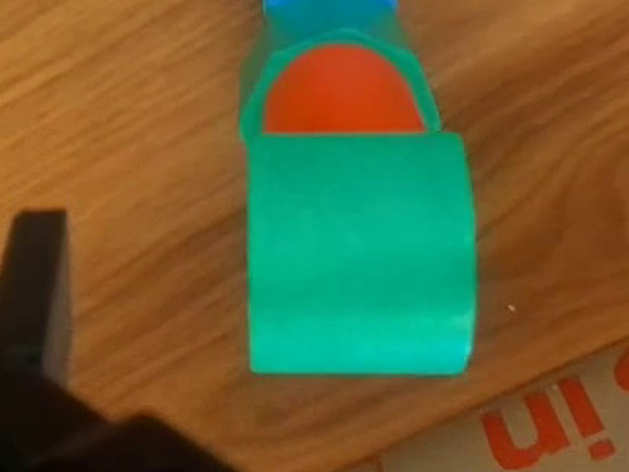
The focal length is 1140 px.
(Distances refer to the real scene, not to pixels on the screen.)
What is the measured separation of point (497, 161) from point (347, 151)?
0.544 ft

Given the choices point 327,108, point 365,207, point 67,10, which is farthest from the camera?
point 67,10

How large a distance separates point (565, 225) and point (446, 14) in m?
0.070

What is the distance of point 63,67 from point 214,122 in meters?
0.044

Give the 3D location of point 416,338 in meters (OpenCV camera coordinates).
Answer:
(0.014, 0.014, 0.162)

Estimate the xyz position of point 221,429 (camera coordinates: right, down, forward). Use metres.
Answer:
(-0.029, 0.059, 0.357)

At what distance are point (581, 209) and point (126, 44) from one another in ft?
0.440

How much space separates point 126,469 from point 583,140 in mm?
248

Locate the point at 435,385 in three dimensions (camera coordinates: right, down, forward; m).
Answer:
(0.035, 0.044, 0.353)

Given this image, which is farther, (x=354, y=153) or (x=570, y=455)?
(x=570, y=455)

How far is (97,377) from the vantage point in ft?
1.143

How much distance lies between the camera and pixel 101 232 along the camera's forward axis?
327mm

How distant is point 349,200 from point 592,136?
177 mm

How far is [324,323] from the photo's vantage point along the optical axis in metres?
0.159

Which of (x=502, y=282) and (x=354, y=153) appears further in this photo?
(x=502, y=282)

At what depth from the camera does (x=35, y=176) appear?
32.0 cm

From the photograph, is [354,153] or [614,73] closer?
[354,153]

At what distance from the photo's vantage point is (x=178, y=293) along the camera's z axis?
33.6 cm

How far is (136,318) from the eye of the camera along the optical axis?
0.339 metres

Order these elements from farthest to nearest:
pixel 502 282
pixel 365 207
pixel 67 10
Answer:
pixel 502 282
pixel 67 10
pixel 365 207

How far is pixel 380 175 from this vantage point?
0.524 feet

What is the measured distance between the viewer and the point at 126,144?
0.316 meters

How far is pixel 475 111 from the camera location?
0.315 meters
